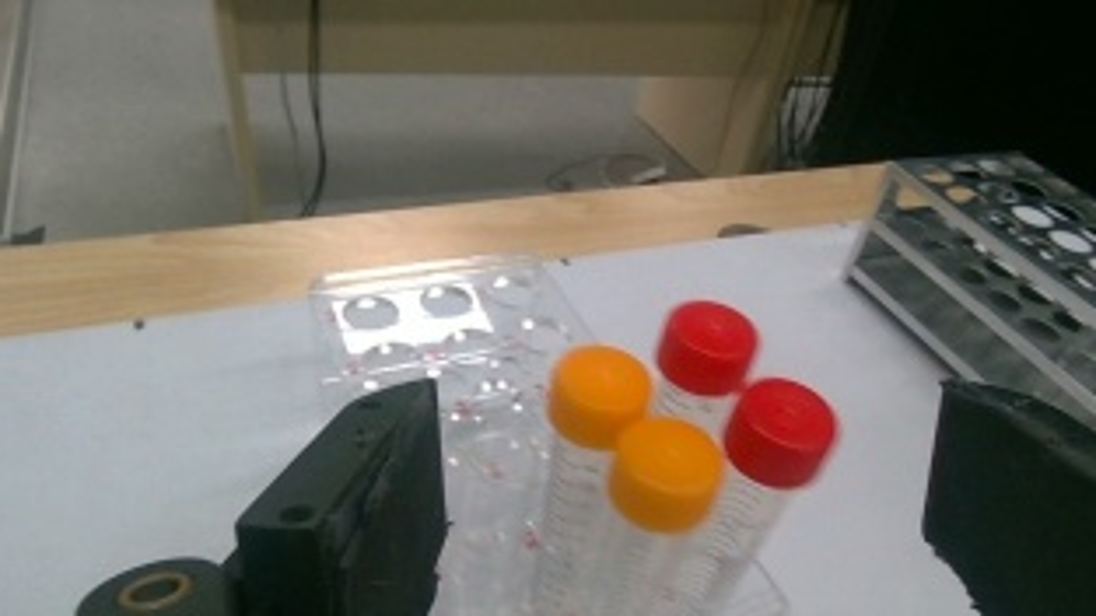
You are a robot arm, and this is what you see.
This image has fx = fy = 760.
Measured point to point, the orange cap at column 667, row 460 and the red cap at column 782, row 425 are 23 mm apart.
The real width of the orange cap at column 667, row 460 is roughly 20 mm.
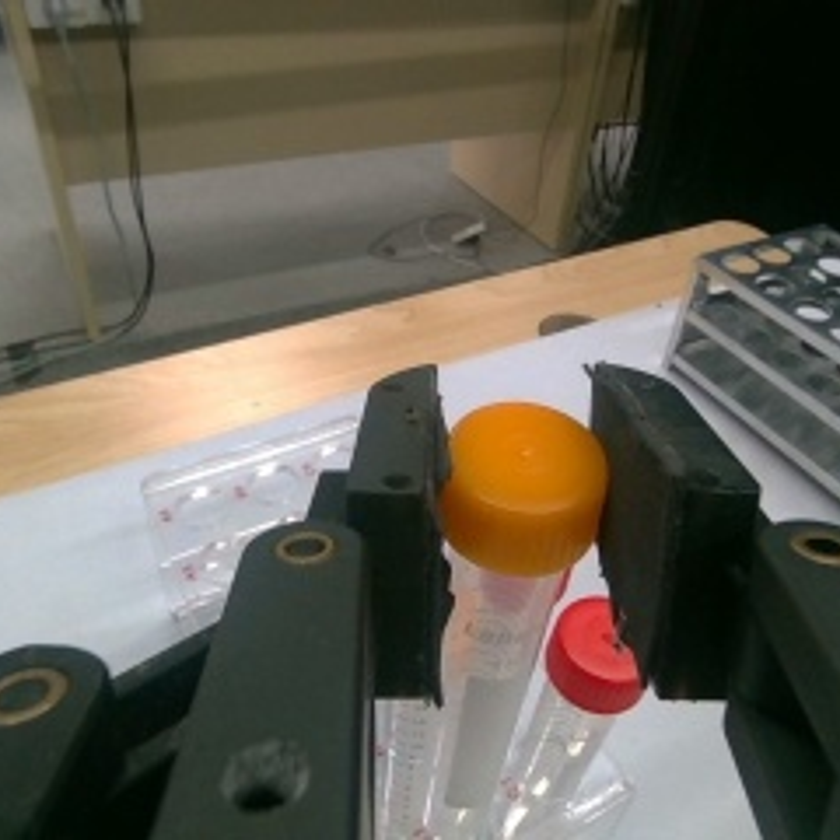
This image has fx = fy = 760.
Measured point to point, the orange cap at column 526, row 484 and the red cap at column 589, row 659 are 64 mm apart.
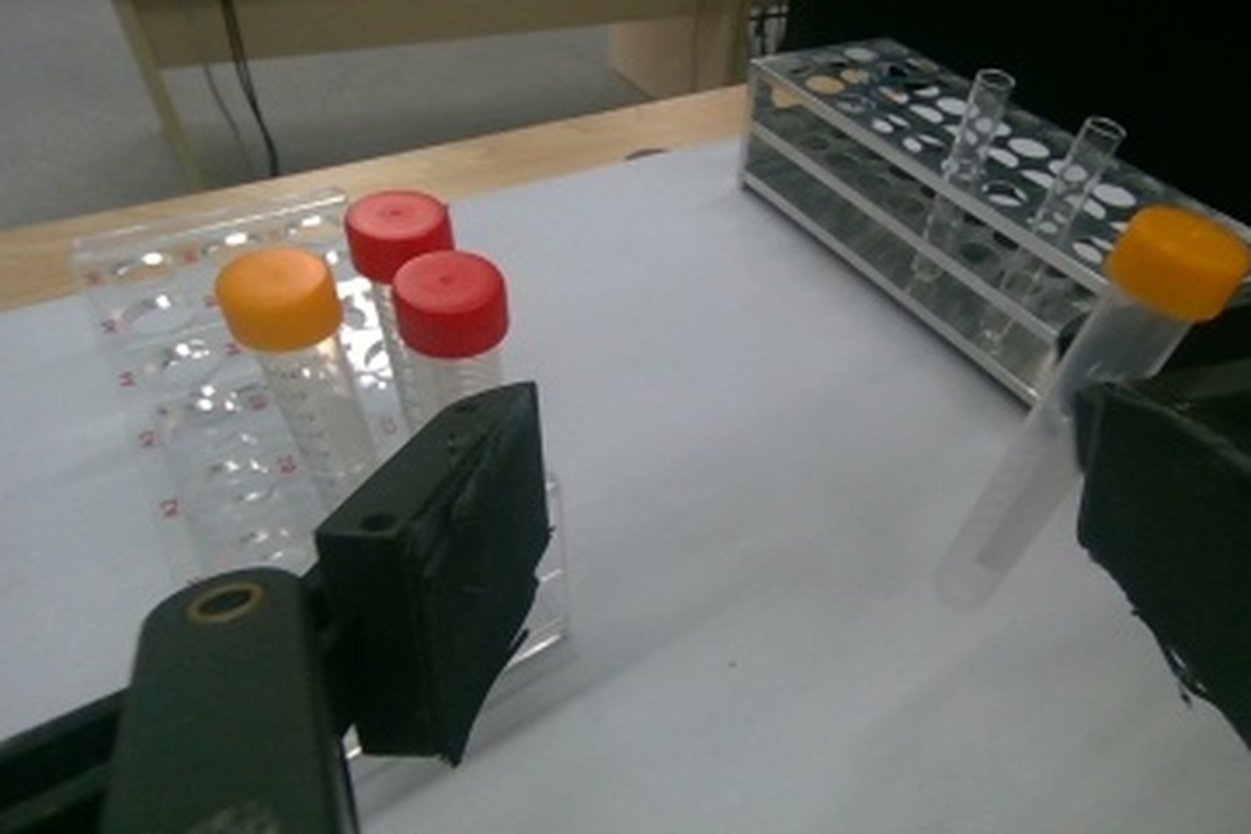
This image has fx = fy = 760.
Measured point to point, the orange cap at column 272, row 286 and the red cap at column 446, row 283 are 35 mm apart.
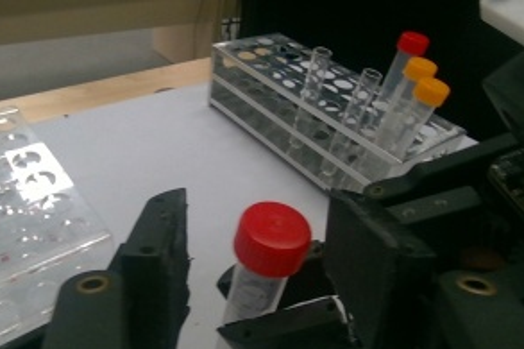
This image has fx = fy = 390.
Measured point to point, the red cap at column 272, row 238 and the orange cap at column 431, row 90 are 222 mm apart.
